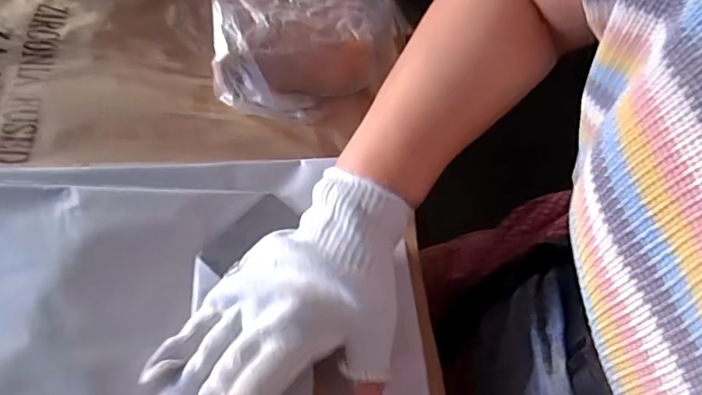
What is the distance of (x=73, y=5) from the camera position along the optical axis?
47.9cm

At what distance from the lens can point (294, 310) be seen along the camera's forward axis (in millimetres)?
302

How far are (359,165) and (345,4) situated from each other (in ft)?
0.502

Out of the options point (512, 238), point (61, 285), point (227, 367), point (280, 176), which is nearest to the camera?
point (227, 367)

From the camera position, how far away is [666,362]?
23.3cm

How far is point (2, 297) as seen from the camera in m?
0.330

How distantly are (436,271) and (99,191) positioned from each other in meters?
0.298

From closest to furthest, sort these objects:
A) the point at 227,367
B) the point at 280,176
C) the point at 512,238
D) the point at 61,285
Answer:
the point at 227,367
the point at 61,285
the point at 280,176
the point at 512,238

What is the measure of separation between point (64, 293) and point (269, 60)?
0.216 meters

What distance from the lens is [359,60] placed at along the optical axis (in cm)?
42.7

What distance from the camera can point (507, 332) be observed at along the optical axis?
0.362 metres

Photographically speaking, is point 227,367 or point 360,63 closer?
point 227,367

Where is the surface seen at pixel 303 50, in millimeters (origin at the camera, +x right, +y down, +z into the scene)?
(-35, -108, 404)

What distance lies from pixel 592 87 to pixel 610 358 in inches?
5.27

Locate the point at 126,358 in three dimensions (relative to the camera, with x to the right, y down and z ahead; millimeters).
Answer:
(-137, 97, 324)

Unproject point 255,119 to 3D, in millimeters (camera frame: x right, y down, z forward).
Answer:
(-76, -61, 429)

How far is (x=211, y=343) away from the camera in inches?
12.41

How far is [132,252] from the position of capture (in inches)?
14.17

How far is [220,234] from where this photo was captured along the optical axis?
381 mm

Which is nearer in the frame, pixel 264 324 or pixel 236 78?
pixel 264 324

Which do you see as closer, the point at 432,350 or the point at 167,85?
the point at 432,350

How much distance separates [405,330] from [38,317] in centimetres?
23.1

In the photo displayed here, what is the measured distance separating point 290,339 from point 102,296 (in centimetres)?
13.4
